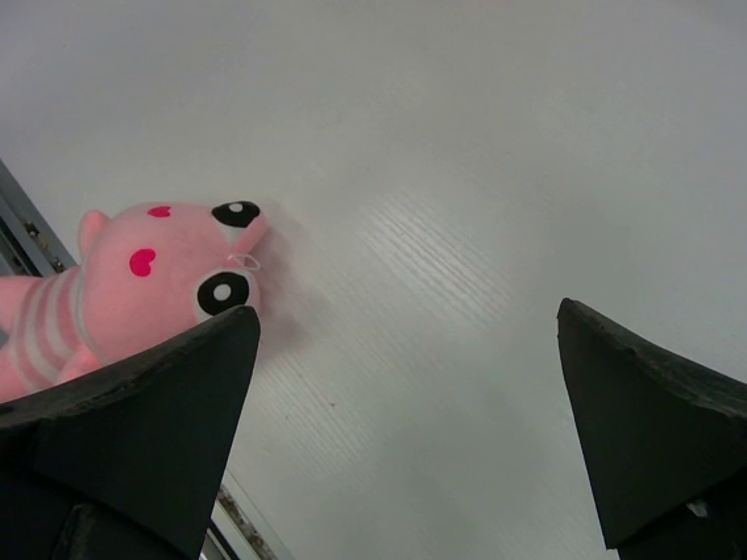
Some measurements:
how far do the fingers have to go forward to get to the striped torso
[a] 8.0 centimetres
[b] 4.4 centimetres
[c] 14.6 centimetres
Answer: a
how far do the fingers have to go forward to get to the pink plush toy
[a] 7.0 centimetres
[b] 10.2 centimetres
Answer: b
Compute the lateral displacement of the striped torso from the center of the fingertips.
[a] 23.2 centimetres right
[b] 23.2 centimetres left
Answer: b
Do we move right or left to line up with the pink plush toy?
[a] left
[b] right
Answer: a
